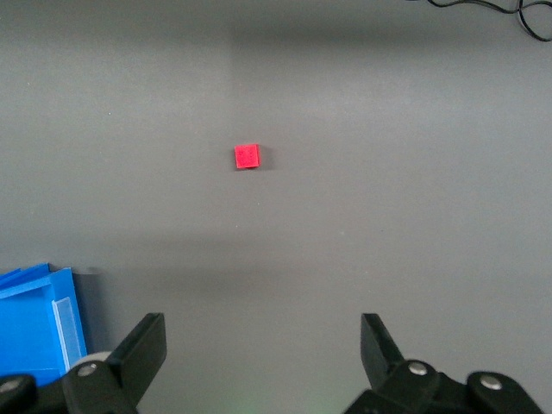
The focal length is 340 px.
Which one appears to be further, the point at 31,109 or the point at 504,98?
the point at 31,109

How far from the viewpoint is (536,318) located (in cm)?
60.8

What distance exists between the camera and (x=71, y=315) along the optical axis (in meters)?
0.602

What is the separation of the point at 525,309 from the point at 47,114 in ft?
3.041

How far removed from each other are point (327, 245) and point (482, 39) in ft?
1.374

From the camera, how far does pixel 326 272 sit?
610 millimetres

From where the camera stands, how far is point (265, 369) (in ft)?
2.133

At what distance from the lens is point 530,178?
563mm

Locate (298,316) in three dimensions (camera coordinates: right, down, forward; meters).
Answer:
(0.039, 0.204, 0.627)

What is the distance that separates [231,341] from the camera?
0.643m

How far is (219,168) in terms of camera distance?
585 mm

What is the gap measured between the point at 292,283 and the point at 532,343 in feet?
1.515

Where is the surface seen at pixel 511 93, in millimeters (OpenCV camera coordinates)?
(381, -188, 540)

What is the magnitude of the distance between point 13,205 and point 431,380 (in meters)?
0.746

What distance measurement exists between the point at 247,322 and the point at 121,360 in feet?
1.784

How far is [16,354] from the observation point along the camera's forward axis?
0.631 metres

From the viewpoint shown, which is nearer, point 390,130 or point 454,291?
point 390,130

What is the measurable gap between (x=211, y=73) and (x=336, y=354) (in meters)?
0.560

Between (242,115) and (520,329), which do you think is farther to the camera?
(520,329)

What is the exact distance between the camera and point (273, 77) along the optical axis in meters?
0.554

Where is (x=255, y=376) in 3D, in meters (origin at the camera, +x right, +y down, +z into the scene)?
(-0.044, 0.331, 0.654)
